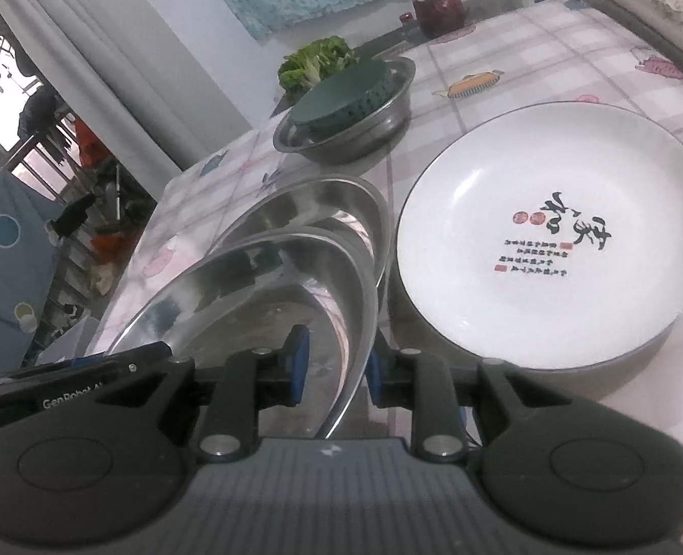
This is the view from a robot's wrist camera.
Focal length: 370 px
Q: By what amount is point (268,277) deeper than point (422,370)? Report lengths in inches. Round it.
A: 4 inches
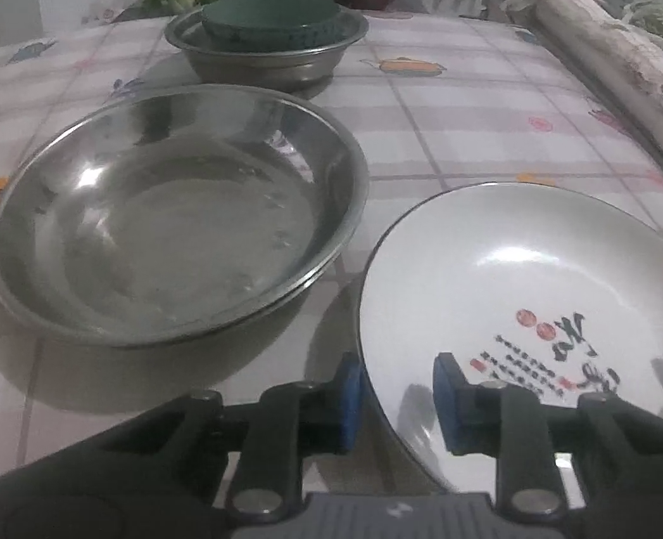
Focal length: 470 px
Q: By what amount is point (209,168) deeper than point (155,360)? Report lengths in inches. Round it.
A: 3 inches
